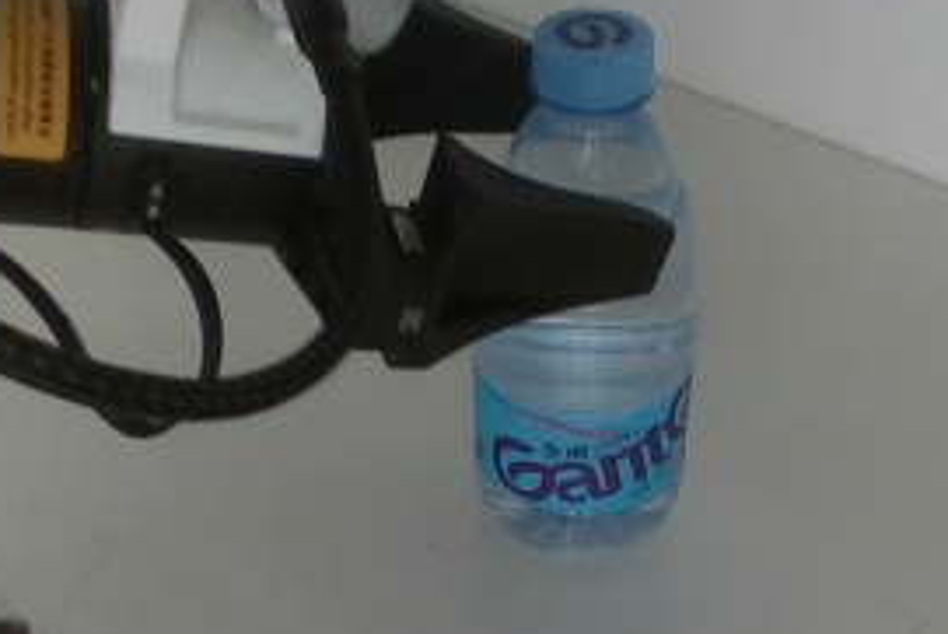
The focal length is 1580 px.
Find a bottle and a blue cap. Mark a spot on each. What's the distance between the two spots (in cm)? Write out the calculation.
Bottle: at (582, 376), depth ≈ 44.5 cm
Blue cap: at (589, 43), depth ≈ 40.5 cm
Difference across the image ≈ 8.7 cm
Depth difference = 44.5 − 40.5 = 4.0 cm
Straight-line distance = √(difference across the image² + depth difference²) = √(8.7² + 4.0²) = 9.6 cm
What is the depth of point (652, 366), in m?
0.45
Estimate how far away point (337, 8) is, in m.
0.30
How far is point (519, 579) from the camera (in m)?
0.48
